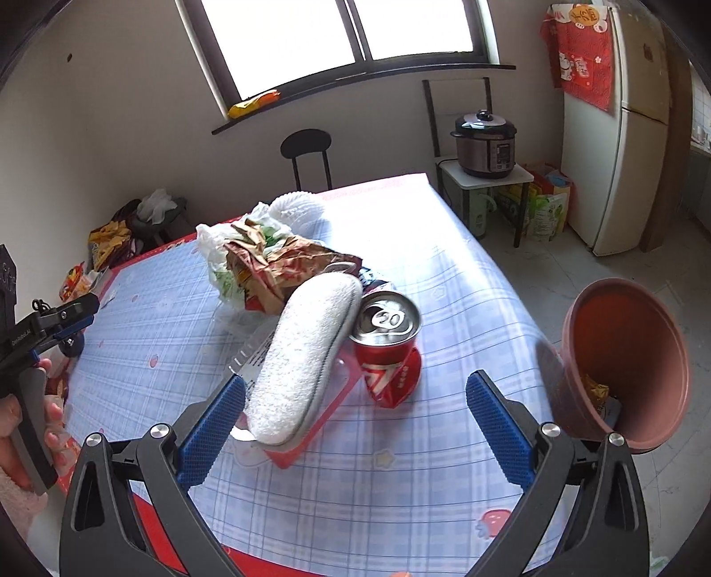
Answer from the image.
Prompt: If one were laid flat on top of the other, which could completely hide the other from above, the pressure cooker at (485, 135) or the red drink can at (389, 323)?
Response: the pressure cooker

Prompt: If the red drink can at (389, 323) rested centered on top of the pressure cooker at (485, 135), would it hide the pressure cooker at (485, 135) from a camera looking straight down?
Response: no

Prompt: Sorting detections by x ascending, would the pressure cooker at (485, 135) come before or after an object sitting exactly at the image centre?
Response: after

